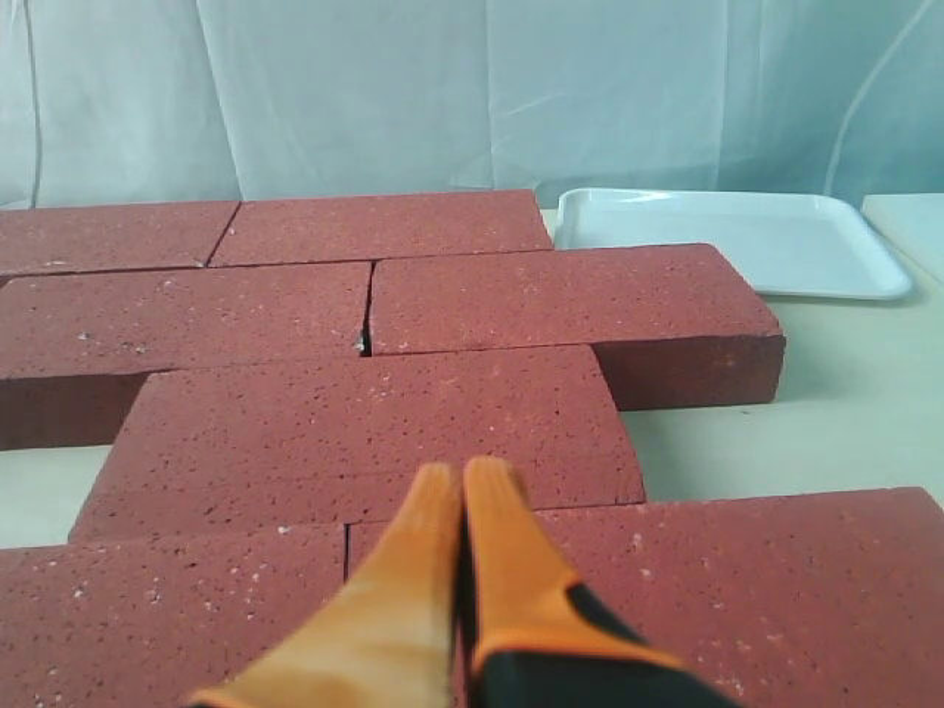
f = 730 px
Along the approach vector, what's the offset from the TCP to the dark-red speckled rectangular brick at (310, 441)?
Moving straight along its axis, the tool tip reaches the level of the dark-red speckled rectangular brick at (310, 441) after 0.196 m.
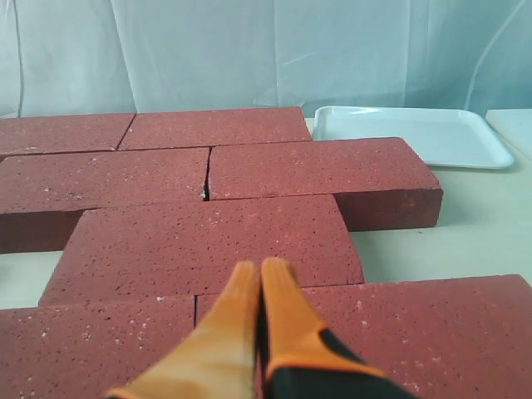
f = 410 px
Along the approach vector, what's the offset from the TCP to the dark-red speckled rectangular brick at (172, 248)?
Moving straight along its axis, the tool tip reaches the level of the dark-red speckled rectangular brick at (172, 248) after 0.196 m.
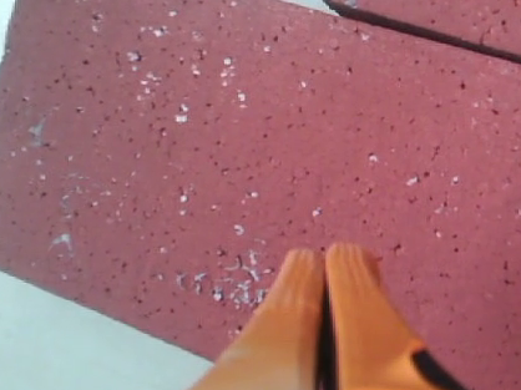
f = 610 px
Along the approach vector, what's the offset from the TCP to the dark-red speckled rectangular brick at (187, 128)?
Moving straight along its axis, the tool tip reaches the level of the dark-red speckled rectangular brick at (187, 128) after 0.091 m.
